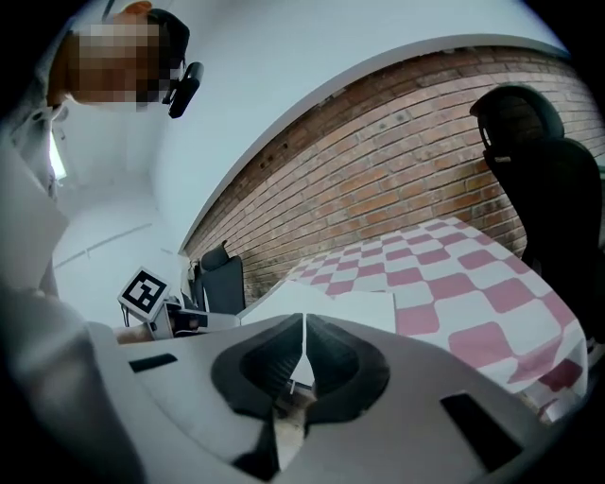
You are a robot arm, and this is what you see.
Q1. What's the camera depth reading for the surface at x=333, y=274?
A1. 501 millimetres.

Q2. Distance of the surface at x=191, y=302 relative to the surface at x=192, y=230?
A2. 802 millimetres.

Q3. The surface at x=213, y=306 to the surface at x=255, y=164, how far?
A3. 1088 millimetres.

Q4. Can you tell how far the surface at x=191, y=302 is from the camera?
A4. 1225 millimetres.

